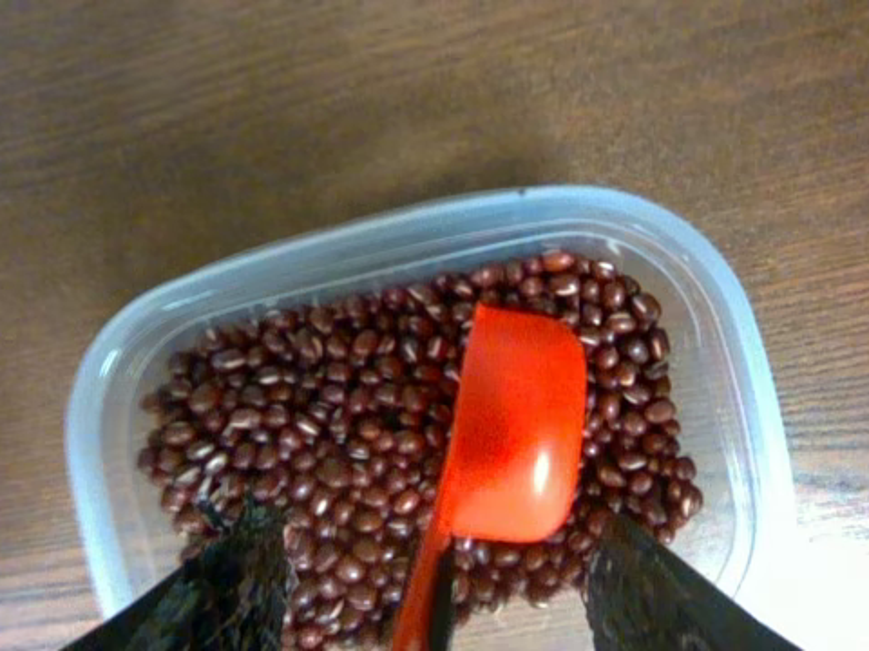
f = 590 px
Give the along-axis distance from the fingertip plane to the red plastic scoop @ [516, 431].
4 cm
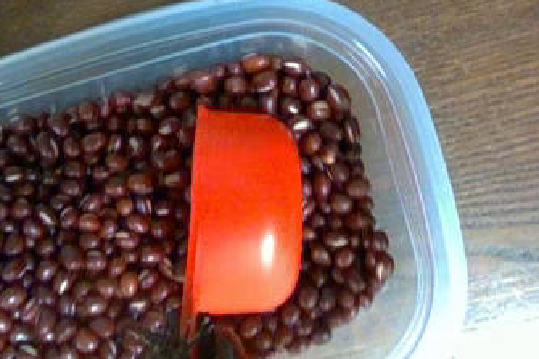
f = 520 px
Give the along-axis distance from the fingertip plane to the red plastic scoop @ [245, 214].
4 cm
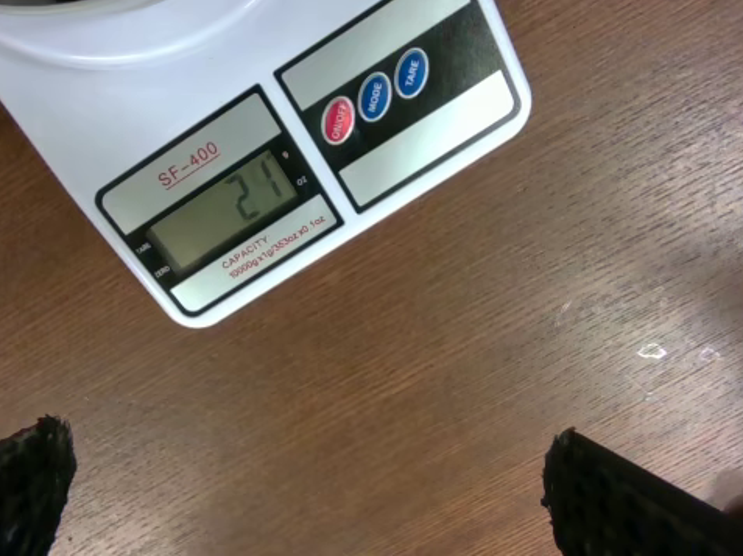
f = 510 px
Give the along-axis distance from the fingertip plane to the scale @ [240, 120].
10 cm
